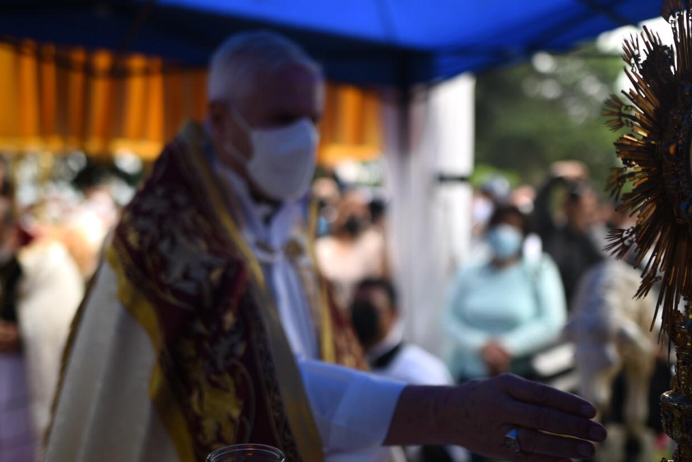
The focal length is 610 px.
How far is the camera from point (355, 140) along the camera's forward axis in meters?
4.97

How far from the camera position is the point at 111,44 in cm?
369

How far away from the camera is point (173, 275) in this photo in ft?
4.44

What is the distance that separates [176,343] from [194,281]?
14 cm

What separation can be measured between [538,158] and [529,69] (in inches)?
157

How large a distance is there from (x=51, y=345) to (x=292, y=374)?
9.79 ft

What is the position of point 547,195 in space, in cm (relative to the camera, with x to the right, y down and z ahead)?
(162, -28, 498)

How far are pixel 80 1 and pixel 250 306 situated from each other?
2669 millimetres

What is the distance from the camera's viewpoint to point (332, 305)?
6.25ft

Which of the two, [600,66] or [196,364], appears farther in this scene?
[600,66]

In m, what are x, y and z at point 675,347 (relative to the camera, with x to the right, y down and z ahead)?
(0.54, 0.19, 1.01)

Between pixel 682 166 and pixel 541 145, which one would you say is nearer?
pixel 682 166

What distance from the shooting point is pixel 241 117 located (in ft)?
5.63

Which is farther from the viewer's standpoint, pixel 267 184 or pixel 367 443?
pixel 267 184

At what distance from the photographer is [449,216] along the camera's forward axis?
16.1 feet

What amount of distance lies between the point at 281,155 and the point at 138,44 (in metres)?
2.57

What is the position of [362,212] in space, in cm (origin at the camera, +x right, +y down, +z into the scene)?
(15, -18, 575)

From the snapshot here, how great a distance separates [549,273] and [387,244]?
1286 mm

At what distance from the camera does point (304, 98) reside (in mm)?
1707

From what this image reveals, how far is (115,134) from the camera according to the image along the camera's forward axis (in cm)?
414

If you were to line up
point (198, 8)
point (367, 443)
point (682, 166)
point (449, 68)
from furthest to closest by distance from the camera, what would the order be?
point (449, 68), point (198, 8), point (367, 443), point (682, 166)

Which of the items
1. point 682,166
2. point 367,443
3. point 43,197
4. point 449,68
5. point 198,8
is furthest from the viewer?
point 43,197

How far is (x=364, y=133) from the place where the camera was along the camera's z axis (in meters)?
4.97
